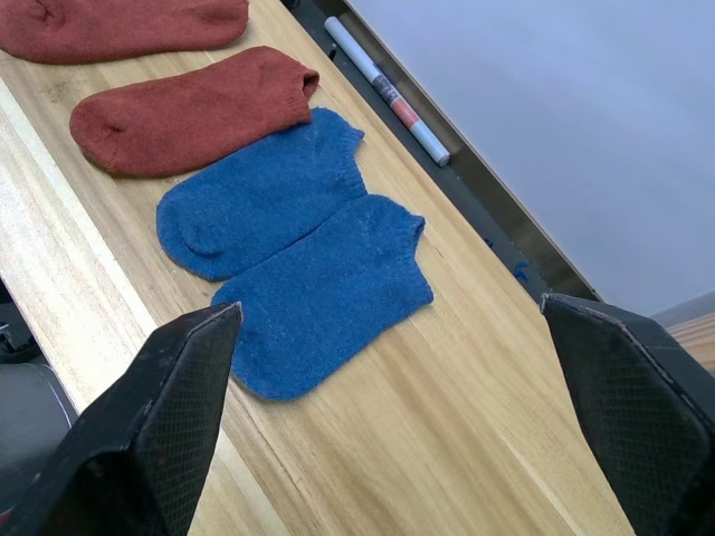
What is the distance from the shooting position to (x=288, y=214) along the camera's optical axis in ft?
1.06

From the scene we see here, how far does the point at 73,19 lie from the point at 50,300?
0.770 feet

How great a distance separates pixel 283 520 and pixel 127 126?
0.28 m

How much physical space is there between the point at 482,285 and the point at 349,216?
124mm

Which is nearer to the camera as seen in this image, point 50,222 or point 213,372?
point 213,372

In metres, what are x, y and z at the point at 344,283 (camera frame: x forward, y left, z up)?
(0.314, 0.011, -0.013)

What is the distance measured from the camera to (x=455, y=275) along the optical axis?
356mm

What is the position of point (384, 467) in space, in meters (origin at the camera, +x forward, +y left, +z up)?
(0.272, -0.016, -0.127)

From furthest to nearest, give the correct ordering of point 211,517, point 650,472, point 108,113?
point 108,113, point 211,517, point 650,472

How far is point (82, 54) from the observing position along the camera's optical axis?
0.33m

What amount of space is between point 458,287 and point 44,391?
1.021 ft

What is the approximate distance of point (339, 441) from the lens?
27.0cm

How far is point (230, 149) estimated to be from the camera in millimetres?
335

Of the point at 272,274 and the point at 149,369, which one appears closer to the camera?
the point at 149,369

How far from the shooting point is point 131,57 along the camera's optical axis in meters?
0.36

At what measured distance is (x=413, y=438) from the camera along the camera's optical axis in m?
0.29

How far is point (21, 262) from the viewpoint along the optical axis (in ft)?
0.84

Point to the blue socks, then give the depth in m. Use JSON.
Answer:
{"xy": [301, 246], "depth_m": 0.314}
